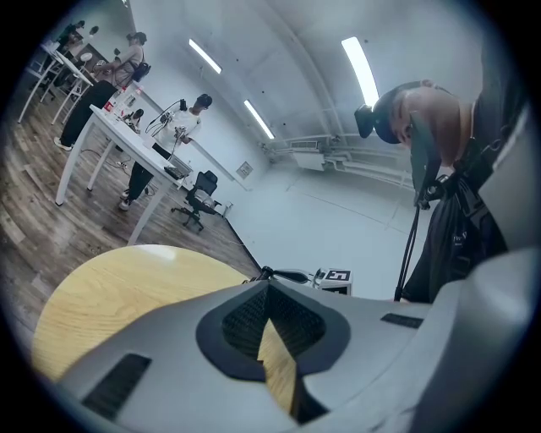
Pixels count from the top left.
the surface at (242, 243) distance from viewpoint - 12.5 ft
the surface at (187, 183) distance from viewpoint - 12.9 ft
the surface at (187, 230) distance from viewpoint - 6.5 ft
